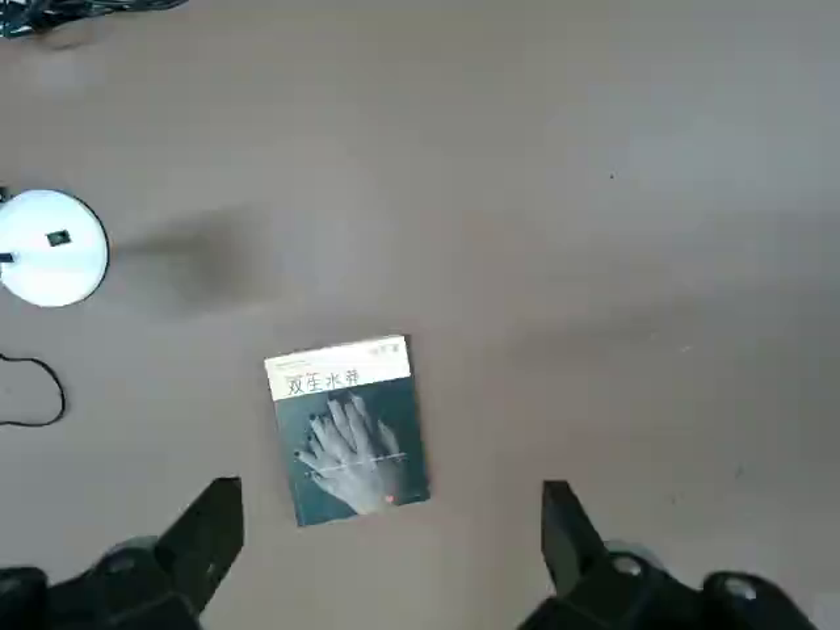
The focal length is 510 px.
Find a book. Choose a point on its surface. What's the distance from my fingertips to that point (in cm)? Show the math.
Where the fingertips would meet: at (395, 487), depth ≈ 15.6 cm
Book: at (345, 399), depth ≈ 60.6 cm
Ahead = object depth - fingertip depth = 60.6 - 15.6 = 45.0 cm
Right of the fingertips ≈ -8.3 cm
Down from the fingertips ≈ 4.1 cm
Distance = sqrt(ahead^2 + right^2 + down^2) = sqrt(45.0^2 + (-8.3)^2 + 4.1^2) = 45.9 cm
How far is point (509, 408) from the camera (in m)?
0.623
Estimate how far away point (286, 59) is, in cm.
57.5
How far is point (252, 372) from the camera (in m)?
0.630
